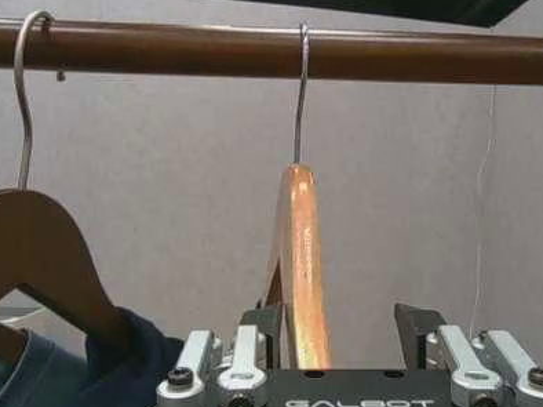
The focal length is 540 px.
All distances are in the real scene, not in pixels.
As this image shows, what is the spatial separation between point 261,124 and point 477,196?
0.435 meters

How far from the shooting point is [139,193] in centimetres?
94.2

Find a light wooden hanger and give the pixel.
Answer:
(305,258)

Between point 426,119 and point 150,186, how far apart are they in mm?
516

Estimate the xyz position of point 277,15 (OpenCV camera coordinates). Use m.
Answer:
(0.015, -0.390, 1.121)

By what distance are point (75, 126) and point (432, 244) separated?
667 millimetres

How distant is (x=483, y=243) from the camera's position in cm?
100.9

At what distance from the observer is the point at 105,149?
0.937 m

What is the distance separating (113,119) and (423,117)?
556mm

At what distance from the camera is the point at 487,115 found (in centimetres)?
101.4

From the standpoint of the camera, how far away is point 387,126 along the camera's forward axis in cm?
98.3

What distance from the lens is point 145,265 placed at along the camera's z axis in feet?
3.074

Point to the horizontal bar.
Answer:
(458, 57)

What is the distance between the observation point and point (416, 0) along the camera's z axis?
299.1 cm

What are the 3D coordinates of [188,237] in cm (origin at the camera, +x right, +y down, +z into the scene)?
(-14.1, 5.9, 94.4)

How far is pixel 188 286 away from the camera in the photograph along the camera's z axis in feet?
3.095
